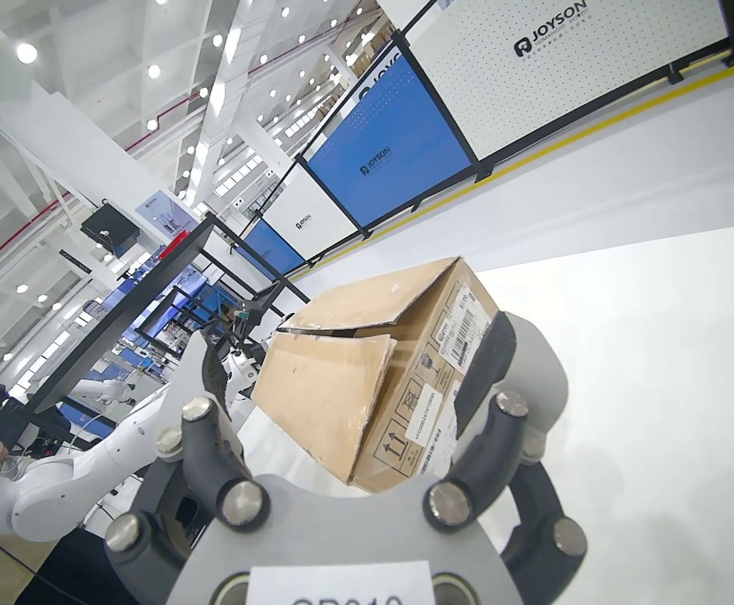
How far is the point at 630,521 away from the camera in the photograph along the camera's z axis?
19.2cm

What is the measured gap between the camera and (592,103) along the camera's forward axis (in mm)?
1596

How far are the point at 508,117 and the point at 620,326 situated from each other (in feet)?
7.214

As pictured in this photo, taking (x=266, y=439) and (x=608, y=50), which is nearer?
(x=266, y=439)

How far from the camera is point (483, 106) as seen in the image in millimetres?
1895

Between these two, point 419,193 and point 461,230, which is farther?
point 419,193

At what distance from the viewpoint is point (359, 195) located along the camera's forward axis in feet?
9.686

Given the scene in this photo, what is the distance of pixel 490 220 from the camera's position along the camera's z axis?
1738 mm

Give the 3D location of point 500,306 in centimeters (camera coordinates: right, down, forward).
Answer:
(22.0, 1.3, 42.9)

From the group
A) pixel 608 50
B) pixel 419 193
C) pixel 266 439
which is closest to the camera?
pixel 266 439

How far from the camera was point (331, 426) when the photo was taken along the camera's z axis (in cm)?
25.4

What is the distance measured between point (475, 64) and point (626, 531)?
7.829ft

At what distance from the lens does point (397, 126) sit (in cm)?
225.2

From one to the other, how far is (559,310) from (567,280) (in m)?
0.051

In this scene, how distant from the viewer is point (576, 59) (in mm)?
1478

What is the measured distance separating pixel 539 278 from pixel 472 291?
177 millimetres

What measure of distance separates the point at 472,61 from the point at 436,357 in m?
2.286

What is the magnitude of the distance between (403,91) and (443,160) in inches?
23.94

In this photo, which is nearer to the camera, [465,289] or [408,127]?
[465,289]

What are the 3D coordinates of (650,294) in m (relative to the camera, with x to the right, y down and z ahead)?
(0.319, -0.005, 0.283)

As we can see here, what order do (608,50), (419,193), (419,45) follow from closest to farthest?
(608,50), (419,45), (419,193)

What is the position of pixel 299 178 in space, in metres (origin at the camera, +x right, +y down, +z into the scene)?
(-0.657, -1.319, 3.053)

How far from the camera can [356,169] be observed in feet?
8.962
